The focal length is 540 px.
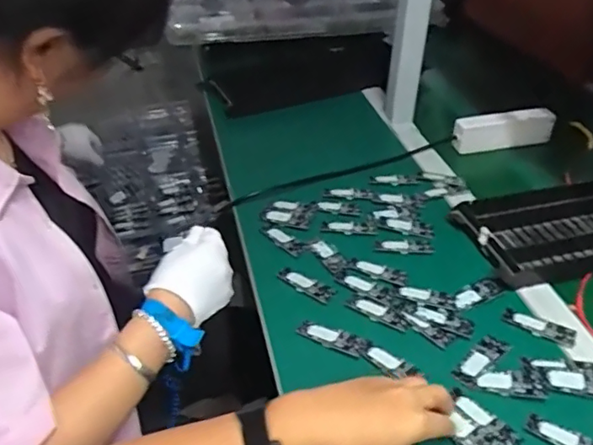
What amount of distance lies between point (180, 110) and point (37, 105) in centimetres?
102.4

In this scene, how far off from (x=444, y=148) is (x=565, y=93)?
15.98 inches

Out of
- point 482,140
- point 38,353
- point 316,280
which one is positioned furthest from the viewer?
point 482,140

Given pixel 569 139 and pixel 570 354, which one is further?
pixel 569 139

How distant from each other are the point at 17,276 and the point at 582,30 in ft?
3.700

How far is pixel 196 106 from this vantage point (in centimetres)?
144.0

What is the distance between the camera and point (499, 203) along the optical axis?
73.7 centimetres

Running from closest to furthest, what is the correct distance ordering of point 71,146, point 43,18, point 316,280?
point 43,18, point 316,280, point 71,146

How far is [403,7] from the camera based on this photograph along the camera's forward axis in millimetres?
858

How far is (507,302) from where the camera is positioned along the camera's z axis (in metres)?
0.624

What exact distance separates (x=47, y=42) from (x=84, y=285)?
0.258 m

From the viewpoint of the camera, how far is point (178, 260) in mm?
580

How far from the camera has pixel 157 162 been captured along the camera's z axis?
4.154 ft

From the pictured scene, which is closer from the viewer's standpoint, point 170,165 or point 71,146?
point 71,146

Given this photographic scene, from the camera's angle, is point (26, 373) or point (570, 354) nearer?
point (26, 373)

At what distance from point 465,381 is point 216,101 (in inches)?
28.67

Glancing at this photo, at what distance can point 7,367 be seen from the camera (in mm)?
416

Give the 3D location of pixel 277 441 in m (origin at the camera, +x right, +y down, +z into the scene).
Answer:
(-0.014, 0.165, 0.403)

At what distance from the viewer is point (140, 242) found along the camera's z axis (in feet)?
3.212

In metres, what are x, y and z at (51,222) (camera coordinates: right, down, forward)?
(-0.250, 0.000, 0.542)

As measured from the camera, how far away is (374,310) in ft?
2.000

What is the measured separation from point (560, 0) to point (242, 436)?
1.106m

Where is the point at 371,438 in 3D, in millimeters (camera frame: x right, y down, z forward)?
(57, 167, 414)
